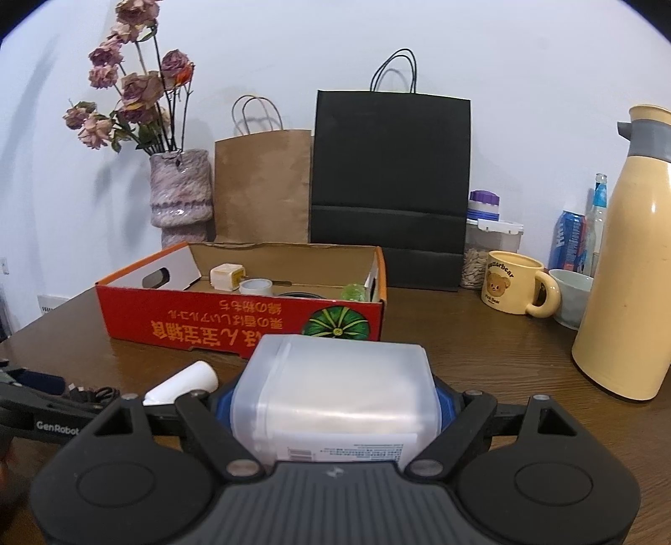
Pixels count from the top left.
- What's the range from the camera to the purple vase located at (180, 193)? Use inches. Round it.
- 20 inches
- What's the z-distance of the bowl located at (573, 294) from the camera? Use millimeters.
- 344 millimeters
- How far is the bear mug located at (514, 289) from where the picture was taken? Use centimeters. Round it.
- 40 centimeters
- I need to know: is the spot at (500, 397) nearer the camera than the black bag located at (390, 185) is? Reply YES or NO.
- YES
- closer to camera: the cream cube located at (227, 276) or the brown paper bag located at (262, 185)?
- the cream cube
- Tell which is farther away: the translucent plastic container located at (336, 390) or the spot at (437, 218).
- the spot at (437, 218)
